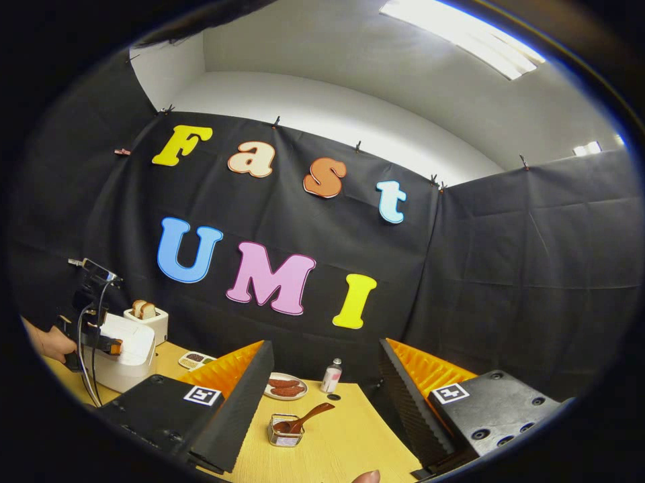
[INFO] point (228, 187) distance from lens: 95.3 centimetres
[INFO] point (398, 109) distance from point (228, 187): 199.9 centimetres
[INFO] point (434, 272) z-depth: 104.8 centimetres
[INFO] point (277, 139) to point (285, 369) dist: 137.2 centimetres
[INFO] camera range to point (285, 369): 84.4 centimetres
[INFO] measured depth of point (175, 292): 80.1 centimetres
